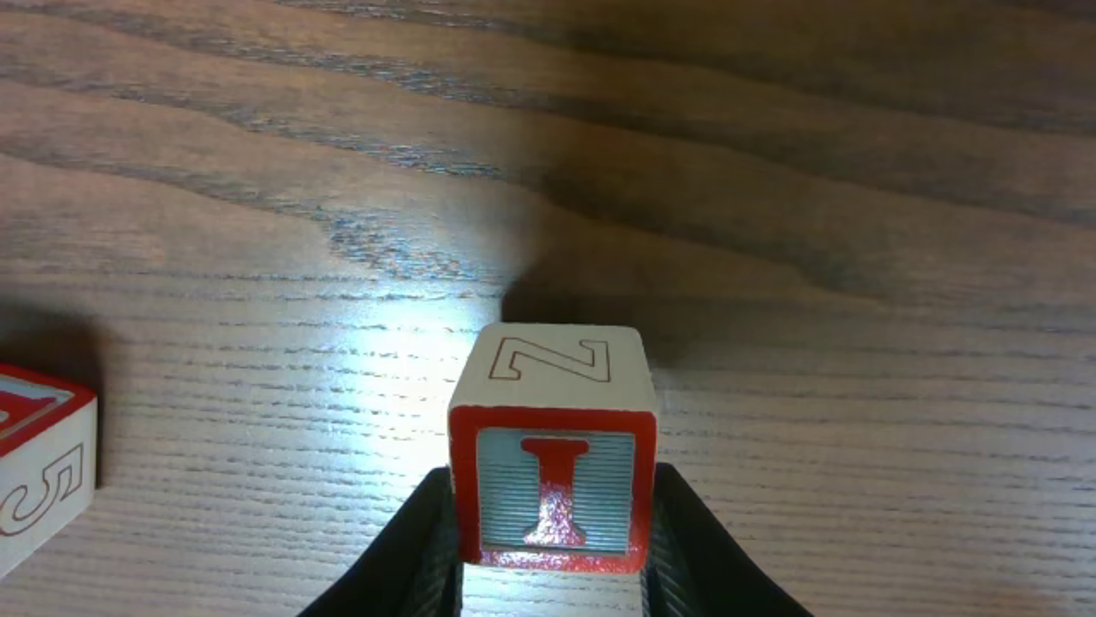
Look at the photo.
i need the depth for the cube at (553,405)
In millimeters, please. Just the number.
77
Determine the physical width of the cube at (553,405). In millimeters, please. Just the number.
28
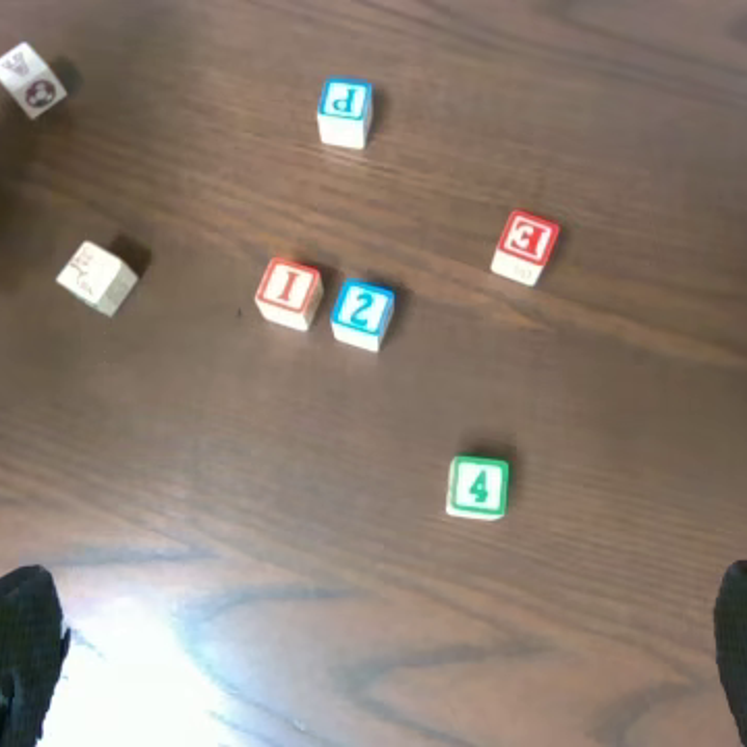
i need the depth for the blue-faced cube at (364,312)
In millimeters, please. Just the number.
392
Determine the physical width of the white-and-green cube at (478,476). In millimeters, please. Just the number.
31
